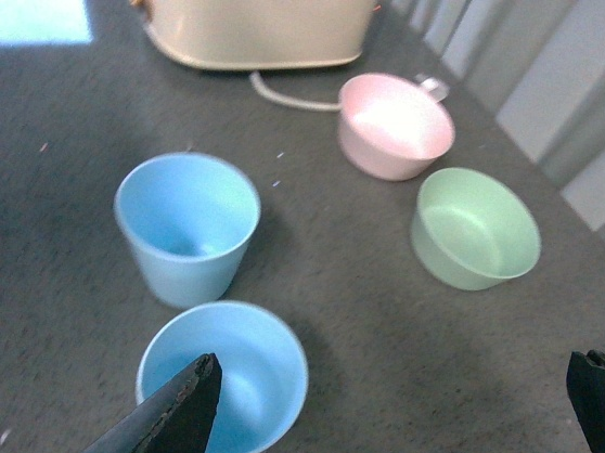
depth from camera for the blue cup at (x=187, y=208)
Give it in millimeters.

289 mm

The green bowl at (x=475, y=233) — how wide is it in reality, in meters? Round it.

0.12 m

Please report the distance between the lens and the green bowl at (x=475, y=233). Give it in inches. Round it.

17 in

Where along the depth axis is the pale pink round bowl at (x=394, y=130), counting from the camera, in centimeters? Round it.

47 cm

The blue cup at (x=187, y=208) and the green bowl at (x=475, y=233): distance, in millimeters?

274 mm

